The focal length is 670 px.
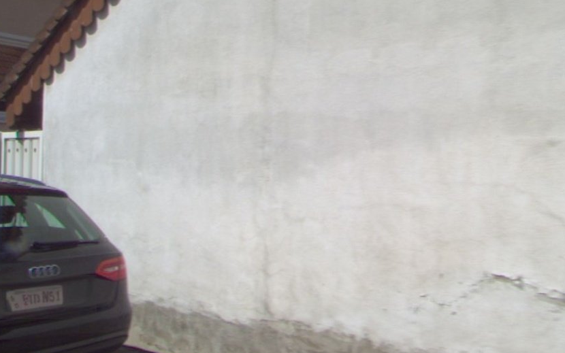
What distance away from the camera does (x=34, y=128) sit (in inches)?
283

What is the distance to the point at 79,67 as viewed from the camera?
6.22 m

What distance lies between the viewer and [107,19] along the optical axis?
5920 mm

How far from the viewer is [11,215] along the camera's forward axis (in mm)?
5119

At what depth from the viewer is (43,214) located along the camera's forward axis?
5.47 meters

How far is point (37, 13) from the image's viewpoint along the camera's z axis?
12013mm

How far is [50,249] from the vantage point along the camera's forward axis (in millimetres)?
4295

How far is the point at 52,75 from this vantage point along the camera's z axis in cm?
646

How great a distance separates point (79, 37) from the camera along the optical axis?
610 centimetres
